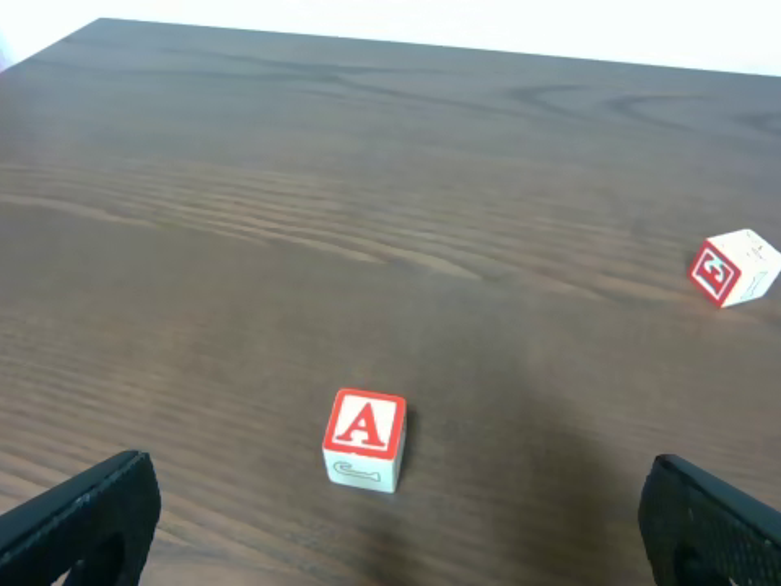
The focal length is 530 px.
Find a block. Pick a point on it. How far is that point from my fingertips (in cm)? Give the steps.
Where the fingertips would meet: pixel (388, 481), depth ≈ 9.5 cm
Block: pixel (363, 446), depth ≈ 21.2 cm
Ahead = object depth - fingertip depth = 21.2 - 9.5 = 11.7 cm
Right of the fingertips ≈ -1.1 cm
Down from the fingertips ≈ 2.8 cm
Straight-line distance = √(ahead² + right² + down²) = √(11.7² + (-1.1)² + 2.8²) = 12.1 cm
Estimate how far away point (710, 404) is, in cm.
25.8
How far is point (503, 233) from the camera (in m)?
0.349
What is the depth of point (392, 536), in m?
0.217
